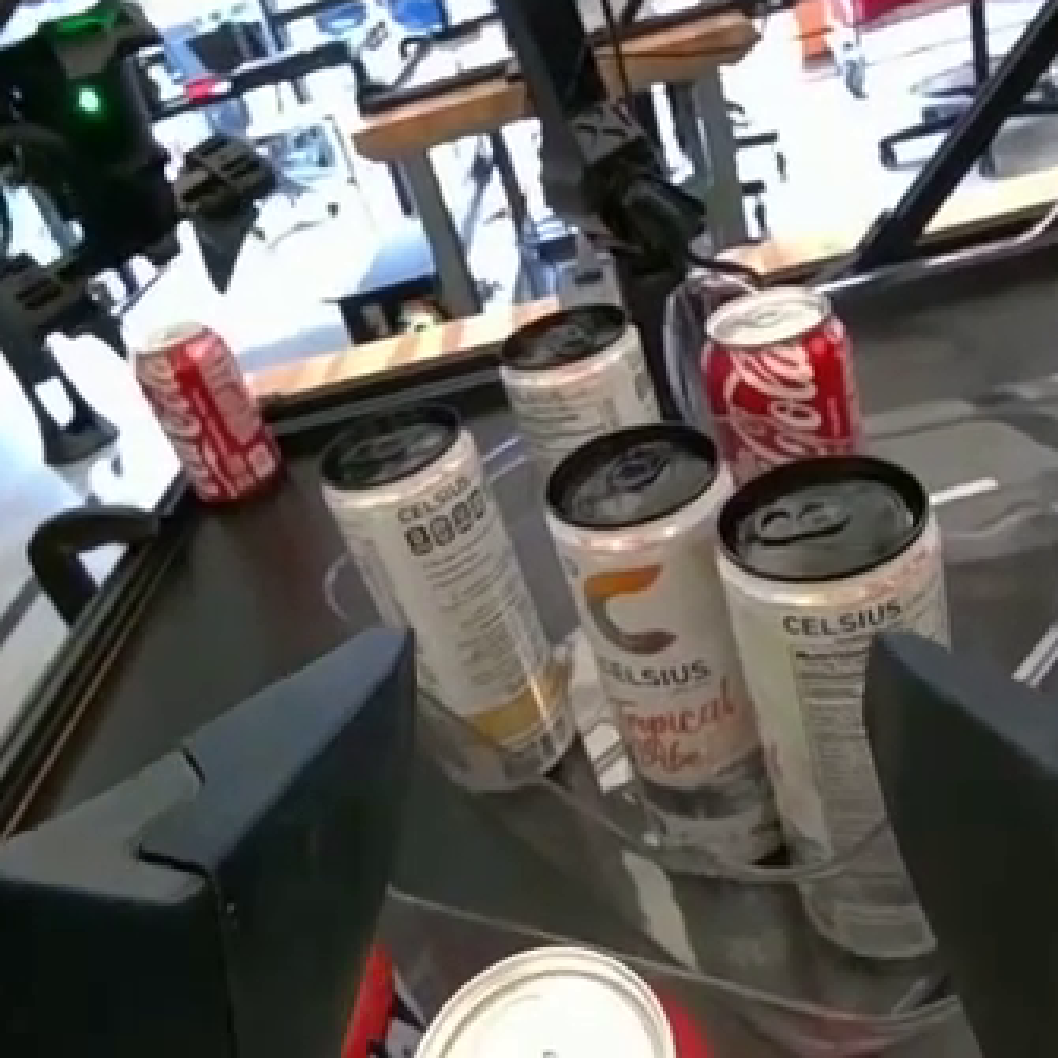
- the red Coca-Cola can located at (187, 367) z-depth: 27.6 in
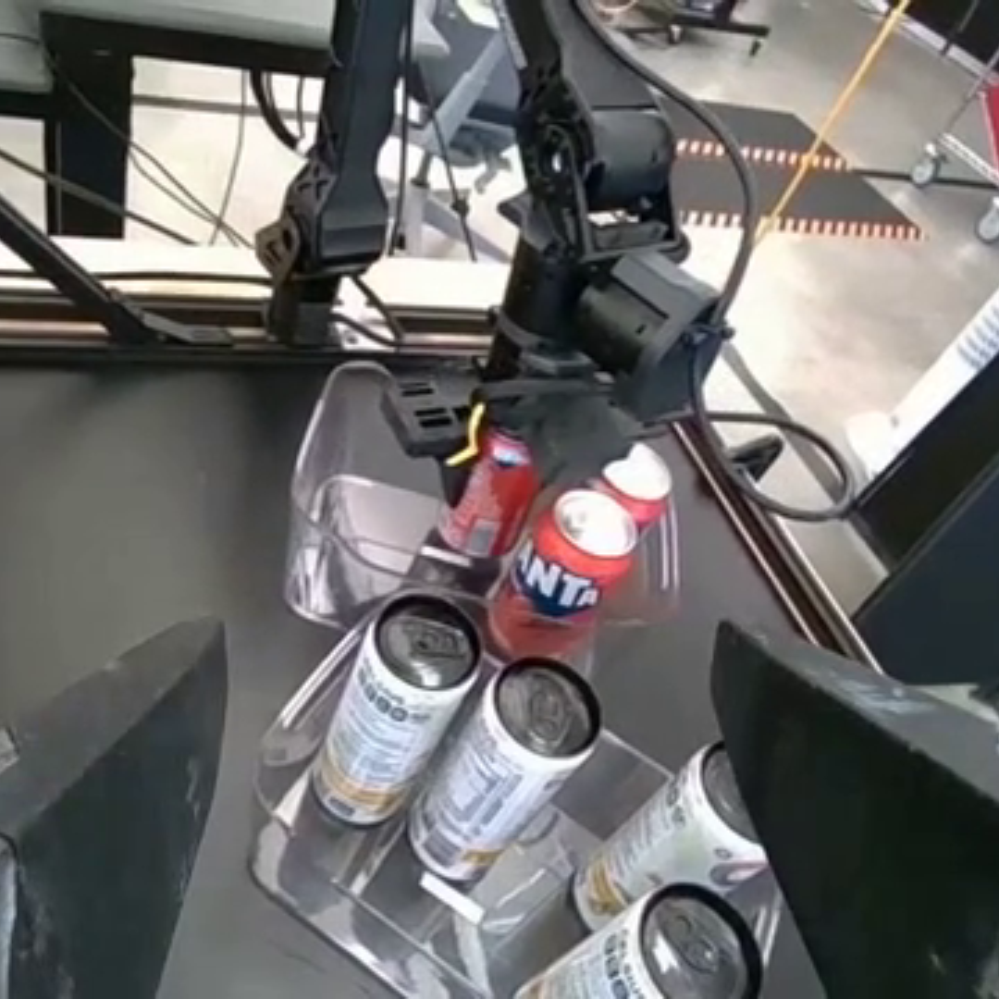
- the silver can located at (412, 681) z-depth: 16.6 in
